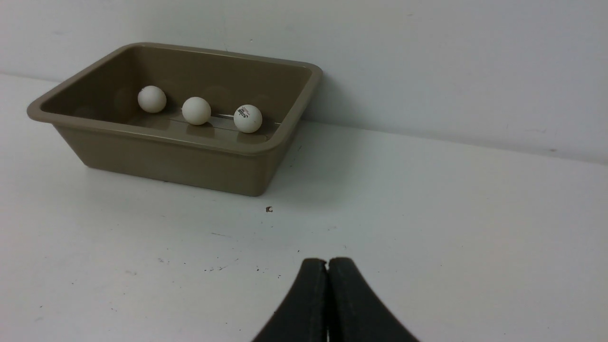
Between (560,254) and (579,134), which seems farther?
(579,134)

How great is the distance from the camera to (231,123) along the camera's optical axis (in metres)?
0.65

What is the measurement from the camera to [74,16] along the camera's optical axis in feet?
2.18

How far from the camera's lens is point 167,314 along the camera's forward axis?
38.7 cm

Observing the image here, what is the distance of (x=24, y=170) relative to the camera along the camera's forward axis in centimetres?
55.5

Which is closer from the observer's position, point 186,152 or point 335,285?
point 335,285

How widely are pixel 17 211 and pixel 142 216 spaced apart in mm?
144

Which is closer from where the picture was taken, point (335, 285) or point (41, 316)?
point (335, 285)

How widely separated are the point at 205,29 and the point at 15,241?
364 mm

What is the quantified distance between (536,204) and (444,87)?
0.19 metres

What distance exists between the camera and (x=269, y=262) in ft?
1.43

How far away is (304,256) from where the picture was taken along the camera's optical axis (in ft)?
1.46

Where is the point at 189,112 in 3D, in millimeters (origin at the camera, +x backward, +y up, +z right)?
(-621, 95, -177)

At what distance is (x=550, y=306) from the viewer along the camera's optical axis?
1.312 ft

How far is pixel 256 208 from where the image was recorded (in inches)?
19.73

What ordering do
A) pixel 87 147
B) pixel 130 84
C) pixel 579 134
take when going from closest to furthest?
pixel 87 147 → pixel 579 134 → pixel 130 84

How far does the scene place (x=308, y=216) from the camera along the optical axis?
1.613 ft

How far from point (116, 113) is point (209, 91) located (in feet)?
0.44

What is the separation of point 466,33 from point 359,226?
27.4 cm

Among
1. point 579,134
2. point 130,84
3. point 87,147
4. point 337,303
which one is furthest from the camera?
point 130,84

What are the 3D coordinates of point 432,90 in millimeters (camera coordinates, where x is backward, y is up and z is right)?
(-590, 120, 163)

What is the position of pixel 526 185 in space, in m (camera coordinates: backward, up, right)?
(-0.543, -0.008, 0.267)

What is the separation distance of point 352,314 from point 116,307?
370 millimetres
